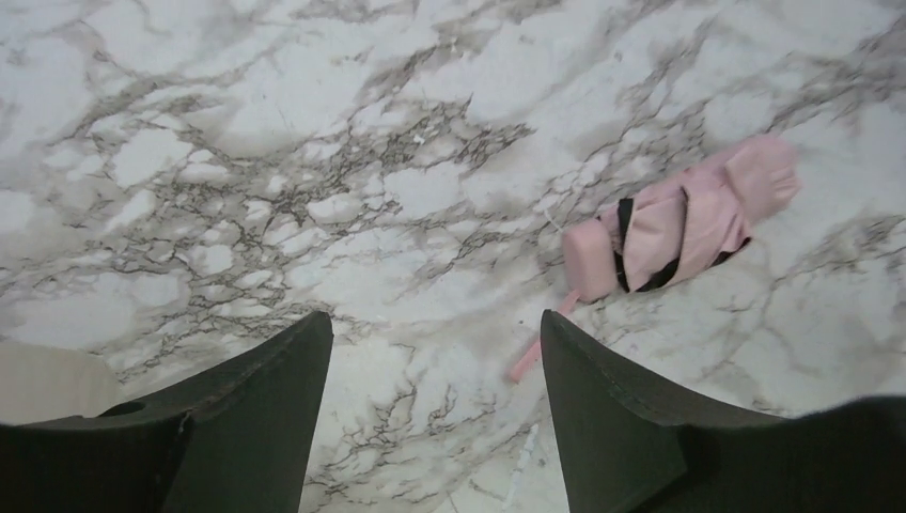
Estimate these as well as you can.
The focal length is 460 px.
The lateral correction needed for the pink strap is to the right.
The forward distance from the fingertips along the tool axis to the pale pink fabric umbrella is 118 millimetres.
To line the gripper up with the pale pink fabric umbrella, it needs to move 143 millimetres to the right.
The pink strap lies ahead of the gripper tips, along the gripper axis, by 70 millimetres.
